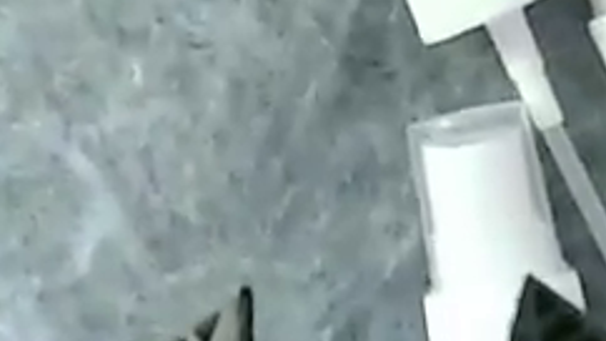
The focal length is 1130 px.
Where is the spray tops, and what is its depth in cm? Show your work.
Location: (482, 249)
Endpoints: (430, 270), (561, 250)
Apparent size = sqrt((561 - 430)^2 + (270 - 250)^2) = 133 px
Real size: about 1.8 cm
Depth = focal length * real size / apparent size = 1130 * 1.8 / 133 = 15.3 cm
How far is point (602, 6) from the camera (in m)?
0.153
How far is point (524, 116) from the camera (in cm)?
15.6
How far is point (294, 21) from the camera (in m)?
0.160
